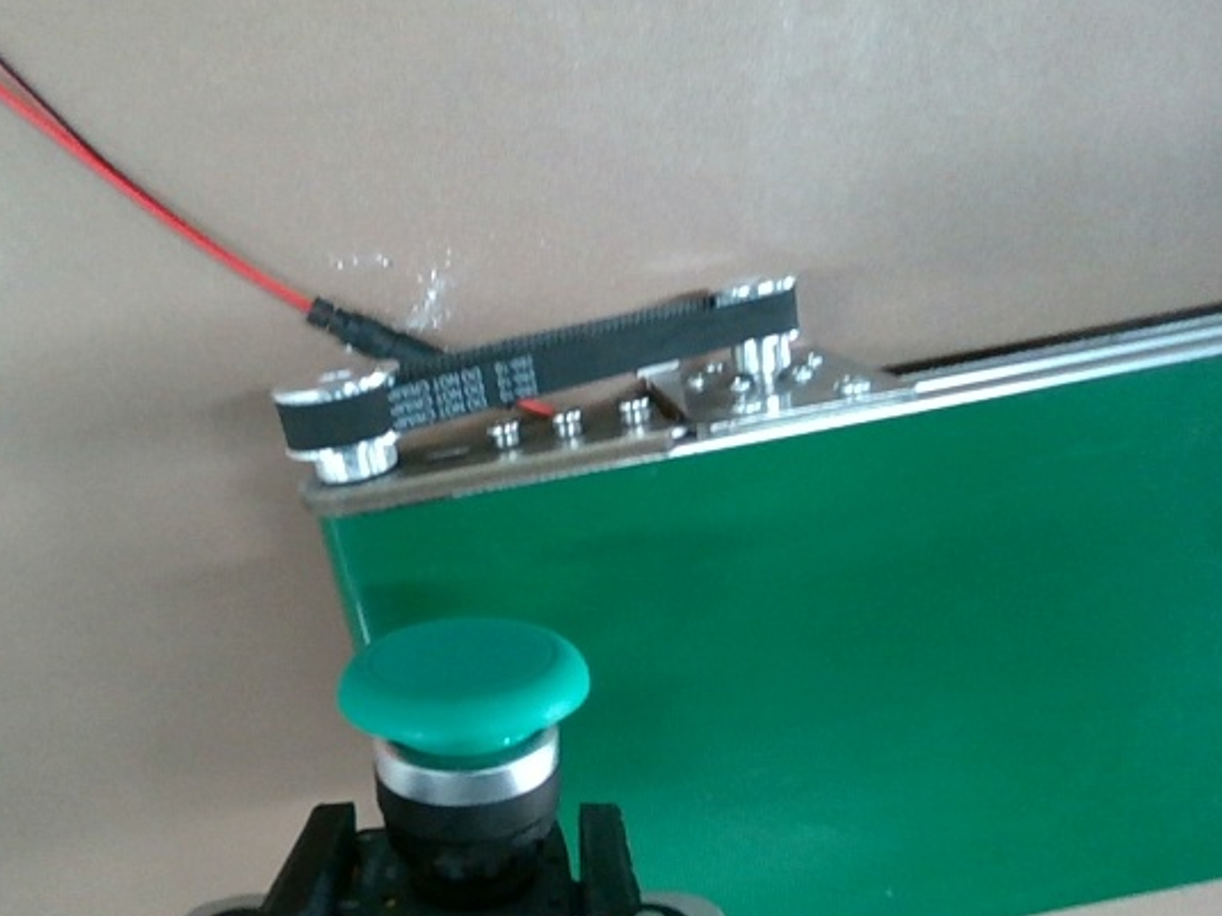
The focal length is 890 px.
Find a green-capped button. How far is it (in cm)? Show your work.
Pixel: (467, 686)
Edges: (341, 686), (588, 686)
Span in the image = 588 − 341 = 247 px
Real span ≈ 3.7 cm
Distance from the camera = focal length × real span ÷ span in the image = 890 × 3.7 ÷ 247 = 13.3 cm
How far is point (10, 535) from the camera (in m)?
0.256
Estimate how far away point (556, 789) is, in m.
0.138
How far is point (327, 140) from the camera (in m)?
0.225
